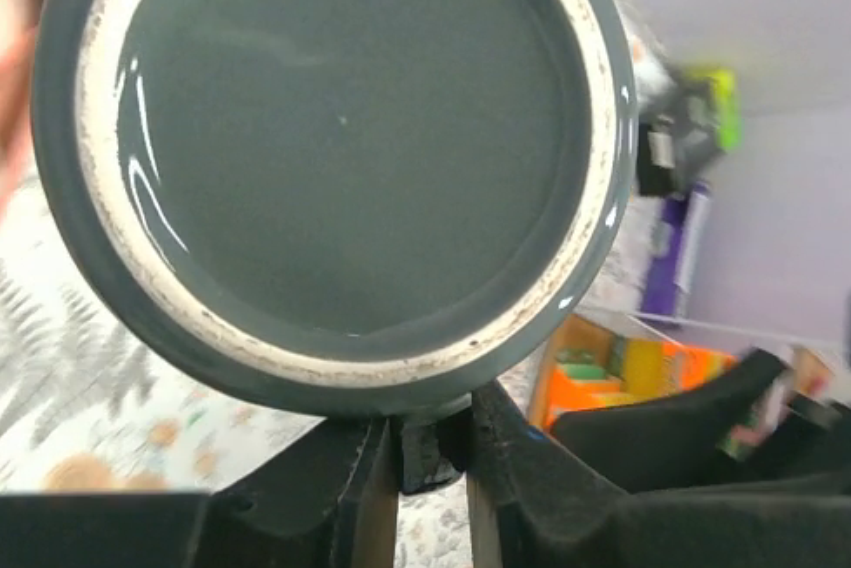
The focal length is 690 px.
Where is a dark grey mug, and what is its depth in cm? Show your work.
Pixel: (335, 103)
Edges: (35, 141), (634, 141)
Apparent span = 634 - 35 = 599 px
Real span ≈ 7.6 cm
Distance = focal length · real span / apparent span = 690 · 7.6 / 599 = 8.8 cm
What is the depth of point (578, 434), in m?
0.297
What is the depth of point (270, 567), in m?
0.044
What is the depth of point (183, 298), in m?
0.085
